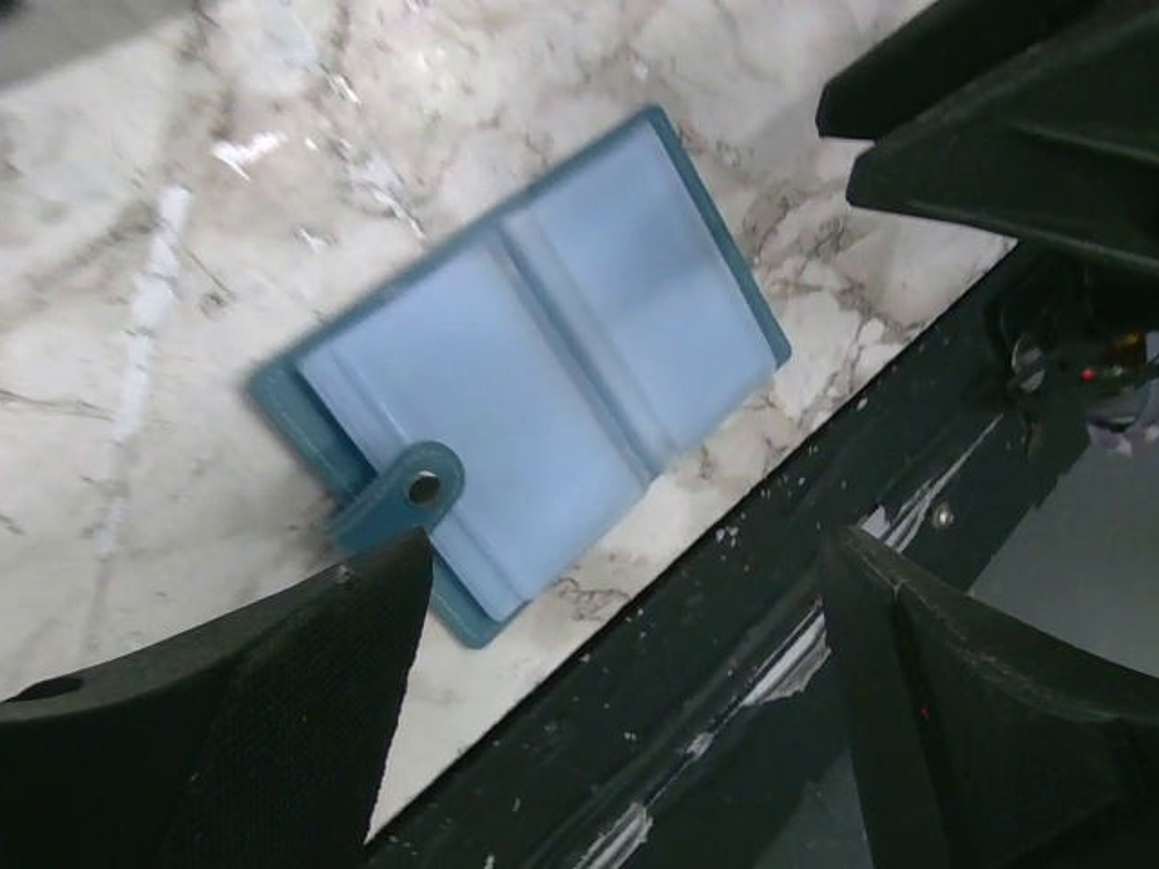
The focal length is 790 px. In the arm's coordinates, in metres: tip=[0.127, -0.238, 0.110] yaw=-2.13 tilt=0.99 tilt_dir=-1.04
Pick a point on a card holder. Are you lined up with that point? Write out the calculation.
Card holder: at (556, 353)
Spot straight below the gripper: (447, 499)
Gap right in the image ≈ 0.035 m
Gap up in the image ≈ 0.043 m
Image right, in the arm's axes = (cos(yaw), sin(yaw)) = (cos(-2.13), sin(-2.13)) = (-0.531, -0.848)
Image up, in the arm's axes = (-sin(yaw), cos(yaw)) = (0.848, -0.531)
Move = gap right * image right + gap up * image up = 0.035 * (-0.531, -0.848) + 0.043 * (0.848, -0.531) = (0.018, -0.053) m
Goal = tip + move = (0.127, -0.238) + (0.018, -0.053) = (0.145, -0.291) m
Length of the move = sqrt(0.018^2 + (-0.053)^2) = 0.056 m
Lined up (within 0.02 m)? 0.056 >= 0.02, so no
